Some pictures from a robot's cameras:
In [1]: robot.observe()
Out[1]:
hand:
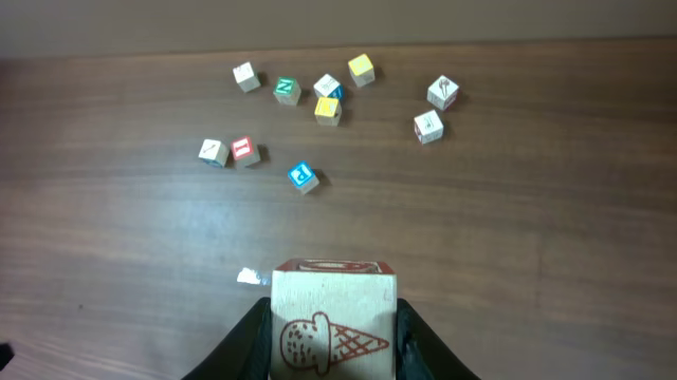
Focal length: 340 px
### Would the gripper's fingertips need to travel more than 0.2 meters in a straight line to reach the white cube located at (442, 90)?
yes

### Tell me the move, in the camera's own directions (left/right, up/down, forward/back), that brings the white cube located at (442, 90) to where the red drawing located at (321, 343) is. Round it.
0.15 meters left, 0.18 meters down, 0.39 meters back

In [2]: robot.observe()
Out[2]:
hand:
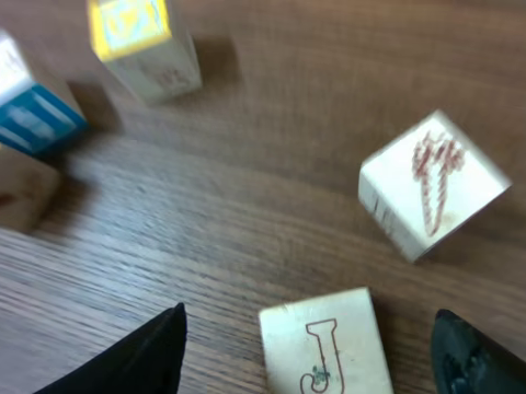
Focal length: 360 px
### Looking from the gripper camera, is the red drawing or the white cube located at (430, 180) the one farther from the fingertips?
the white cube

